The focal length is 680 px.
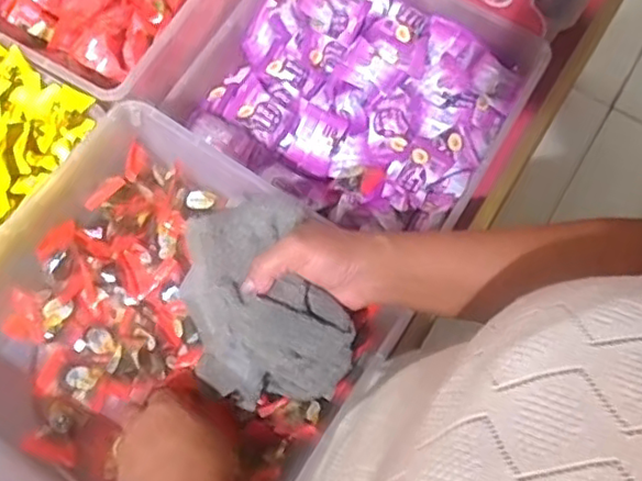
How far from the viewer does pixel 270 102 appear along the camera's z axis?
666mm

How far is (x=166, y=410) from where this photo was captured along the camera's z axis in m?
0.50

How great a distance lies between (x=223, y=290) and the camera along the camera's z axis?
1.582ft

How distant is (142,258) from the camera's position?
61.6cm

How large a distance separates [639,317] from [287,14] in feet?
1.74

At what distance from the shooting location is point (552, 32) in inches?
25.31

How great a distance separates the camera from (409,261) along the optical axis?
1.607ft

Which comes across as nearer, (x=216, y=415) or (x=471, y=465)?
(x=471, y=465)

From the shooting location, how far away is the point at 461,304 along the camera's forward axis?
0.49 meters

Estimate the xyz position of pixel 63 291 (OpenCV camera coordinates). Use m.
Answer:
(-0.225, 0.045, 0.597)

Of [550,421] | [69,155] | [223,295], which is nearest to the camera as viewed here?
[550,421]

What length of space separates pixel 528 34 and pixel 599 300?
0.42 metres

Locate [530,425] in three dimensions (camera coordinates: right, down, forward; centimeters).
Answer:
(8.5, 7.6, 27.4)

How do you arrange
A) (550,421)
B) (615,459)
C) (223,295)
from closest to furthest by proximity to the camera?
(615,459) → (550,421) → (223,295)

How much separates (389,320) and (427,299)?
0.294 feet

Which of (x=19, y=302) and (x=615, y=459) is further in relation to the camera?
(x=19, y=302)

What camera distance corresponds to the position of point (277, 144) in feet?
2.23

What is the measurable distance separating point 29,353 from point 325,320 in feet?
0.92

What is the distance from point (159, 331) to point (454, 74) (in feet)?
1.24

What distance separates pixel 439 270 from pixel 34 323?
1.136 feet

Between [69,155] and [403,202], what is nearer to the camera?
[69,155]

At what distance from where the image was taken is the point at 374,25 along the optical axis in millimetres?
683

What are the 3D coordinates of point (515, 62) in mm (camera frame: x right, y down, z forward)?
(196, -180, 678)
